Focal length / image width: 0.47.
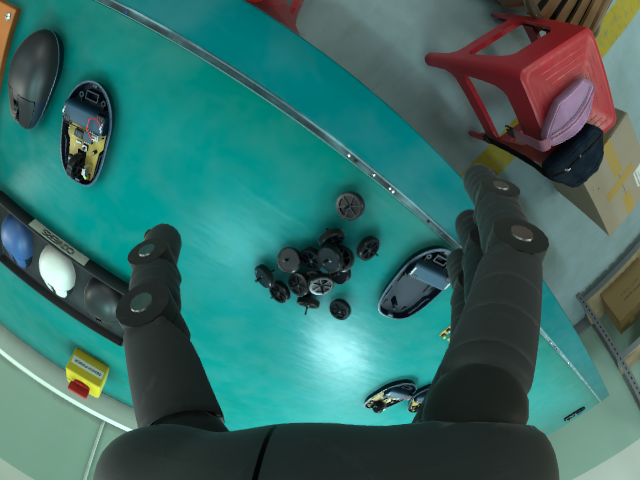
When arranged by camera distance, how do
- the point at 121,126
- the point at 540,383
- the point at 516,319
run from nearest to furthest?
the point at 516,319 → the point at 121,126 → the point at 540,383

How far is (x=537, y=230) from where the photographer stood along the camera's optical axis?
7.0 cm

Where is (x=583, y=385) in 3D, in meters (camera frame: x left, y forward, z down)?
(-0.813, 0.598, 0.449)

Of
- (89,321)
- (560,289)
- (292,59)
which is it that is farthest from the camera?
(560,289)

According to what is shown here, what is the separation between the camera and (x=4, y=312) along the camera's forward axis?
39.5 cm

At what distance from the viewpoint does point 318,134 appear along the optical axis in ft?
0.760

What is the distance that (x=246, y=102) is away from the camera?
21.3cm

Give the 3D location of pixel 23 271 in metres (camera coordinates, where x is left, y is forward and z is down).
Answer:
(0.471, 0.311, 0.050)

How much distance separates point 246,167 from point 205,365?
33.3 centimetres

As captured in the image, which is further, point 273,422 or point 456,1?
point 456,1

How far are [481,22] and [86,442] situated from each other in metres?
1.718

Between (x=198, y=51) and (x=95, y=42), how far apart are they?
0.105 meters

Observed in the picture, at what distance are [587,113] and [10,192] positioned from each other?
106.5 centimetres

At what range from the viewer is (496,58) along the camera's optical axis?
21.16 inches

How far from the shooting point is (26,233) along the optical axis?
26.6 centimetres

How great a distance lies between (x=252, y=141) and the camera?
231 mm

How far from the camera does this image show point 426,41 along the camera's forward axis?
0.807 meters

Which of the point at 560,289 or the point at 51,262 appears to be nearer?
the point at 51,262

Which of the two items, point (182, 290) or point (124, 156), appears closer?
point (124, 156)

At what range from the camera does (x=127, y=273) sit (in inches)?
12.34

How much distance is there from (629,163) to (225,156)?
1.205 metres

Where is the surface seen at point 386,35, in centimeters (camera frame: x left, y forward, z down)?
(-21.5, 80.4, -66.2)

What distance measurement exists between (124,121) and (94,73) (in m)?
0.057
